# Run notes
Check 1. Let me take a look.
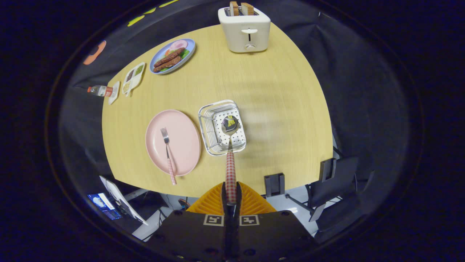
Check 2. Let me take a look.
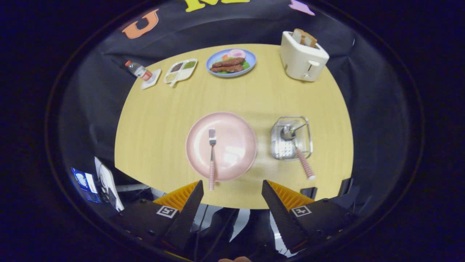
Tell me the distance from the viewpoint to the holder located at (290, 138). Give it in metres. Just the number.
0.287
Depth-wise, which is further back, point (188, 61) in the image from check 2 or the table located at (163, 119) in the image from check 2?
point (188, 61) in the image from check 2
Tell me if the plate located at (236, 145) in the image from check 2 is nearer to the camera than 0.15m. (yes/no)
no
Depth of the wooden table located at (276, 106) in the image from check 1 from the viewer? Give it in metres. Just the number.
0.289
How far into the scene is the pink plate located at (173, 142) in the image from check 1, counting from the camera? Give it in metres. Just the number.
0.309
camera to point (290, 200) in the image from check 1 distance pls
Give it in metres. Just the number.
1.048
